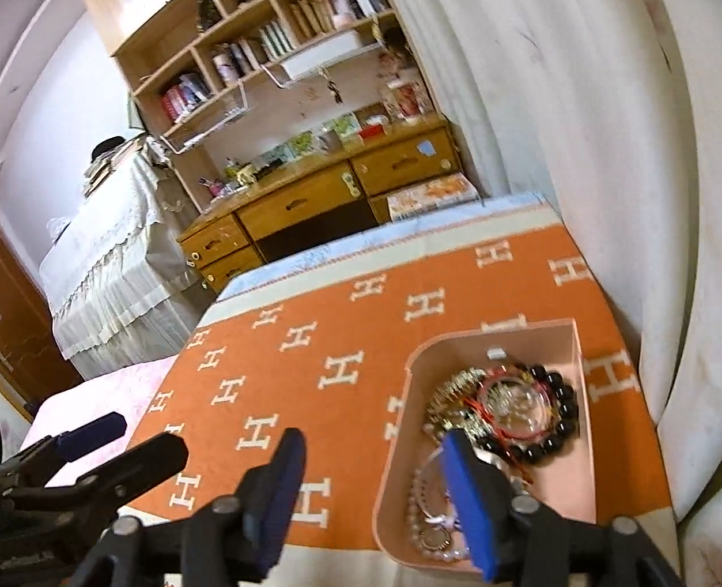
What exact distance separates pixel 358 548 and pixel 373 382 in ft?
0.535

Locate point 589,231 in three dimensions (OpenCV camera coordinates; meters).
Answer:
(0.236, -0.074, 0.310)

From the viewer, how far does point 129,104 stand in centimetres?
122.3

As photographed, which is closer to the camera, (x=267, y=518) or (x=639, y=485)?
(x=267, y=518)

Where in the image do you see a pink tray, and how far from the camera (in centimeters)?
(566,469), 18.4 centimeters

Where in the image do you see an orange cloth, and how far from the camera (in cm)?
(314, 351), 41.8 cm

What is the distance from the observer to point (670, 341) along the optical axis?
15.3 cm

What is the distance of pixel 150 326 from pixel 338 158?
4.063 ft

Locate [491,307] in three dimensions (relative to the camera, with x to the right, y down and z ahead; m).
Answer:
(0.135, 0.012, 0.348)

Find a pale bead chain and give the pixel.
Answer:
(415,515)

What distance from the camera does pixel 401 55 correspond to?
122.6 cm

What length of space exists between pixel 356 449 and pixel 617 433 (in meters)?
0.212

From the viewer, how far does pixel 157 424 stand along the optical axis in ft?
1.468

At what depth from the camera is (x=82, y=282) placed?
161.8cm

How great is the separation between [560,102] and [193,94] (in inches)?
65.35

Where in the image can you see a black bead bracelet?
[563, 409]

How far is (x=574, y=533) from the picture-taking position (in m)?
0.059

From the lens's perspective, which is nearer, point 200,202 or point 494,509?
point 494,509

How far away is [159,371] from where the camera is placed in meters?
0.886

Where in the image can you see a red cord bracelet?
[510, 409]

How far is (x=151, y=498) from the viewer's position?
1.063 ft

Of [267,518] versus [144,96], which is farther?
[144,96]
